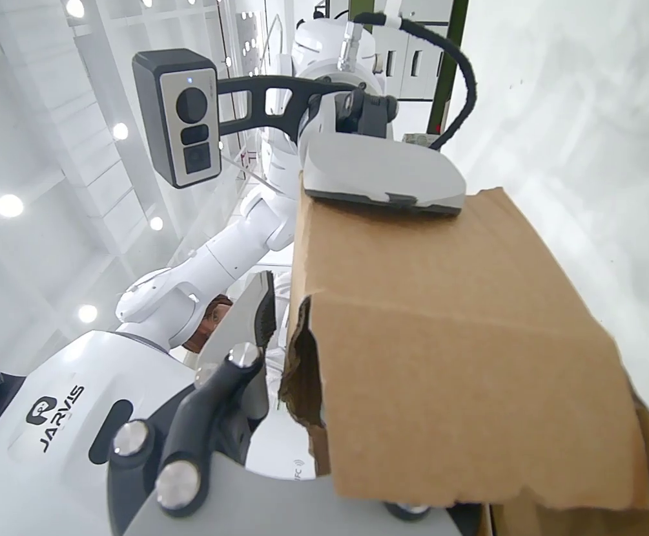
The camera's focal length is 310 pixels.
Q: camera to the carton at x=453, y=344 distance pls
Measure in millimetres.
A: Close to 67 mm.
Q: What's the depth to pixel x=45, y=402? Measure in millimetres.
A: Pixel x=45, y=402 sits about 304 mm away.
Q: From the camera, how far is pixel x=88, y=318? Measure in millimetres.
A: Estimated at 3842 mm.
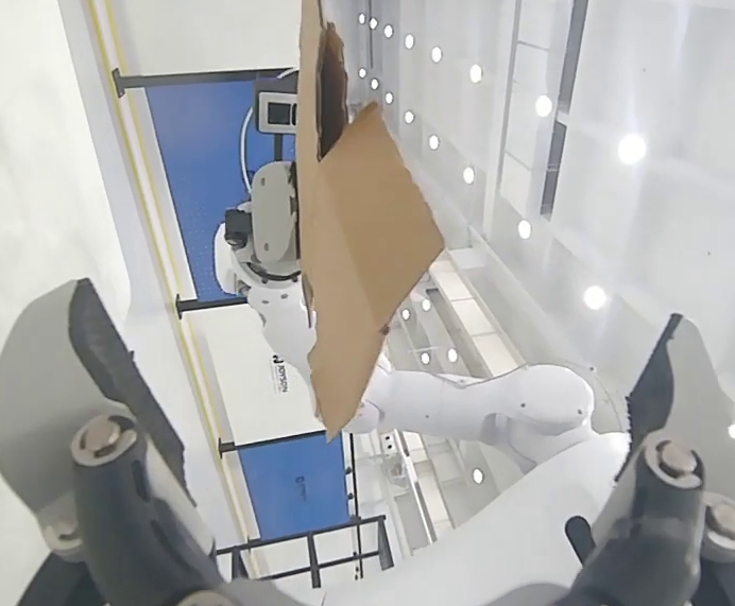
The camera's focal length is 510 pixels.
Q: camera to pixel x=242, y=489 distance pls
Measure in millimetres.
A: Close to 4705 mm.
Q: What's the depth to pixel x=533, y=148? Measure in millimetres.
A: Pixel x=533, y=148 sits about 5922 mm away.
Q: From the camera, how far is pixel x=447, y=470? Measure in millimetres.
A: Estimated at 5858 mm.
